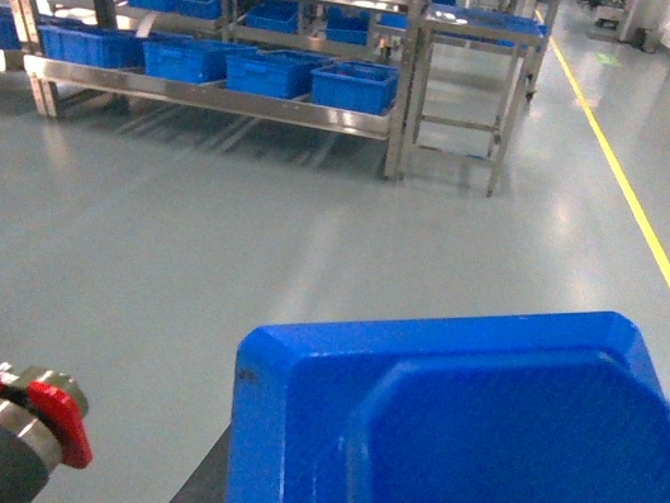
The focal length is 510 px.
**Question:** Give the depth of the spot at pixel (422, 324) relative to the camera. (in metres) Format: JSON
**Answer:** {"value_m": 0.068}

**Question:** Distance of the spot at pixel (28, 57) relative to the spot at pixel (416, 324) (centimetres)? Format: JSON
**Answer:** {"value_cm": 318.5}

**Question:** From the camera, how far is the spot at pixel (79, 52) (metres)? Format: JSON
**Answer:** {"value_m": 2.625}

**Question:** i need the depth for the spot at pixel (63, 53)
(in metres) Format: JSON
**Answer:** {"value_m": 2.659}

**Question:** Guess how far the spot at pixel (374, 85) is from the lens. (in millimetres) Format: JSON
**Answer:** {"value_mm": 2382}

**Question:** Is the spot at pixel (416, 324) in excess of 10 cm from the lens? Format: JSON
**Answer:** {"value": false}

